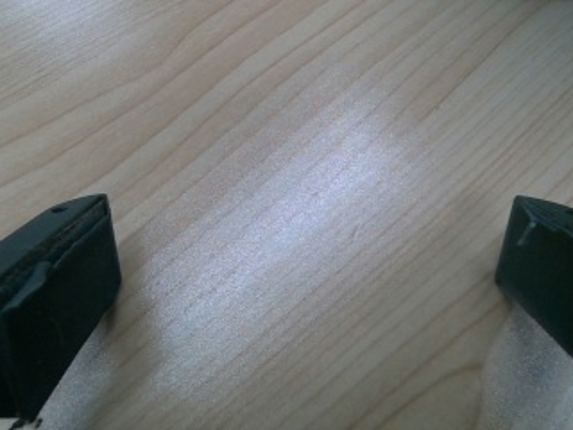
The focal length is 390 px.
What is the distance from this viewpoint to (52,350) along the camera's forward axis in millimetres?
63

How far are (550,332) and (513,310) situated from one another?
0.88 inches

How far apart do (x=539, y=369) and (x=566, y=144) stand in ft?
0.22

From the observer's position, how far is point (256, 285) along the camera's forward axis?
0.10 m

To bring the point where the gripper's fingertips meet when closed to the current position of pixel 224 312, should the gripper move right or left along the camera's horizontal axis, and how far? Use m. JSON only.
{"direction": "left", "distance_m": 0.024}

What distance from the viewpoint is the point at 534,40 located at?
0.13 metres

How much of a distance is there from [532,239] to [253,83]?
8.6 cm

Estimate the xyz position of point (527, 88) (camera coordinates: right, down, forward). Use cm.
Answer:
(7.6, -4.0, 12.3)

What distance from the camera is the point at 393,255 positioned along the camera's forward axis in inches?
3.95

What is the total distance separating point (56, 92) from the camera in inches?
4.61

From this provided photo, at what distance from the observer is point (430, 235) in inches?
4.04

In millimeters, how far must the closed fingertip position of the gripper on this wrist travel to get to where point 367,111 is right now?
37

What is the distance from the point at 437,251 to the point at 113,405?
0.09m

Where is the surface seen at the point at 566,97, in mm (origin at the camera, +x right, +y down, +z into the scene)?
(88, -37, 122)

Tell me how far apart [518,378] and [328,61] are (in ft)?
0.33

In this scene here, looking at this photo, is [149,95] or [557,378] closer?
[557,378]

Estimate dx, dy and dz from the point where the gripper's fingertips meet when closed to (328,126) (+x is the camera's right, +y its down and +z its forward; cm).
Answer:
(0.4, -2.8, 0.3)

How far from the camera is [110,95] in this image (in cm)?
11.7

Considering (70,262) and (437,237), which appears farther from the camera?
(437,237)

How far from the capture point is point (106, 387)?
0.283 feet

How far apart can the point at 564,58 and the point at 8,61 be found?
18.0cm

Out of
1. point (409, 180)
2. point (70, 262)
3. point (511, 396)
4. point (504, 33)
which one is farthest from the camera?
point (504, 33)

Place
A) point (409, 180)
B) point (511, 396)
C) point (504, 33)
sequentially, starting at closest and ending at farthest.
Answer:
point (511, 396), point (409, 180), point (504, 33)

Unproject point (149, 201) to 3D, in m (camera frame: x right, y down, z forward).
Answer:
(-0.037, -0.004, 0.104)

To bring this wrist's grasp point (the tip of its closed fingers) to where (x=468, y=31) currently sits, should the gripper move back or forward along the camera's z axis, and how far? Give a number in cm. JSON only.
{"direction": "forward", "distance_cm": 2.0}

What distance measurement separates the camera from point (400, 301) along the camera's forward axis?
9.6cm

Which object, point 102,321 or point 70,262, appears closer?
point 70,262
